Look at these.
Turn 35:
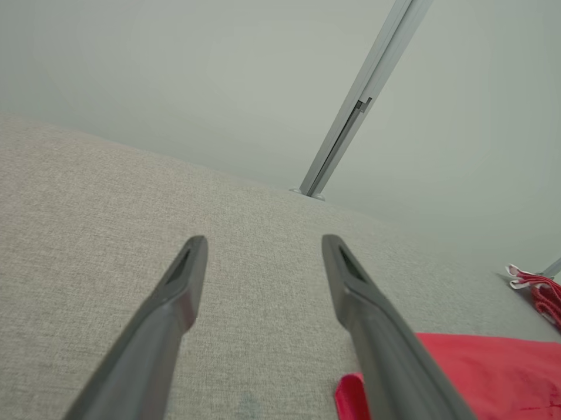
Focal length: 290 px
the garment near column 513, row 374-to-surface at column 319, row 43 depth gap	30.9 centimetres.
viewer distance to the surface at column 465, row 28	57.1 centimetres.
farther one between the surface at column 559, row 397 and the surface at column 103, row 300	The surface at column 559, row 397.
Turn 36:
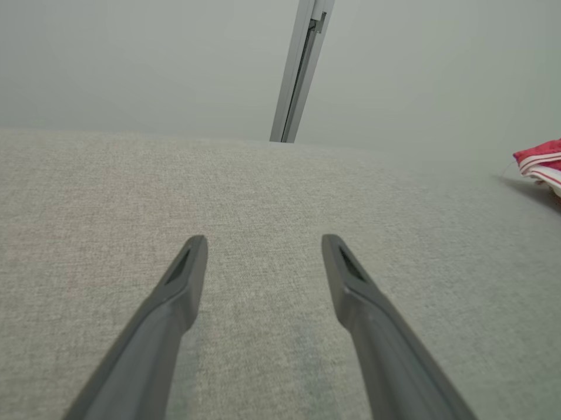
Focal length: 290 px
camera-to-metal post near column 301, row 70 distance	56.0 centimetres.
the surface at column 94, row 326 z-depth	11.3 centimetres.
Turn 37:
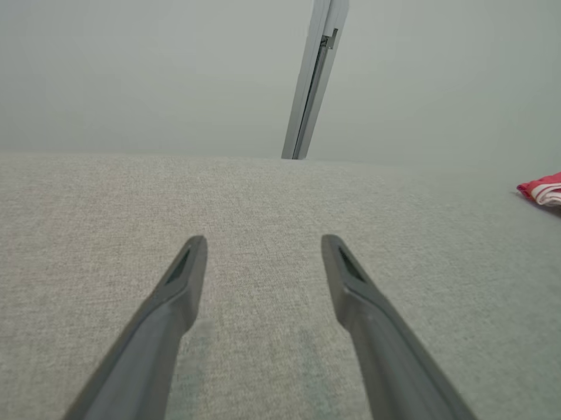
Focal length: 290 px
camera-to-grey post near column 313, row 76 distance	55.3 centimetres.
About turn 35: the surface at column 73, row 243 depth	19.9 centimetres.
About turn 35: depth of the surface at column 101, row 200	24.6 centimetres.
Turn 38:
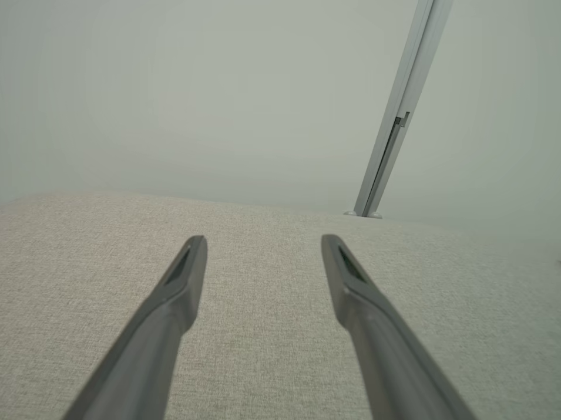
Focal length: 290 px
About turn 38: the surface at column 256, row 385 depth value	19.3 centimetres.
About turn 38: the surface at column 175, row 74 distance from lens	56.6 centimetres.
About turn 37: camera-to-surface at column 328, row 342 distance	13.7 centimetres.
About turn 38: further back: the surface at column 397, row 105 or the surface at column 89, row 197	The surface at column 397, row 105.
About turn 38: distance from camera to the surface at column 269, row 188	70.7 centimetres.
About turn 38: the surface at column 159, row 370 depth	6.6 centimetres.
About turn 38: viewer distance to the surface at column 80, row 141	61.4 centimetres.
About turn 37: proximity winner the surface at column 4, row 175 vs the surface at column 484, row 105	The surface at column 4, row 175.
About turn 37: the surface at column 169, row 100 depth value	49.3 centimetres.
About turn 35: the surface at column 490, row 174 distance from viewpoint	77.2 centimetres.
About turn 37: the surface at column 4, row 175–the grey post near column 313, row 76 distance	49.8 centimetres.
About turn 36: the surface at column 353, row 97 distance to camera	63.1 centimetres.
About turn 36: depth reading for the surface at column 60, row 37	40.1 centimetres.
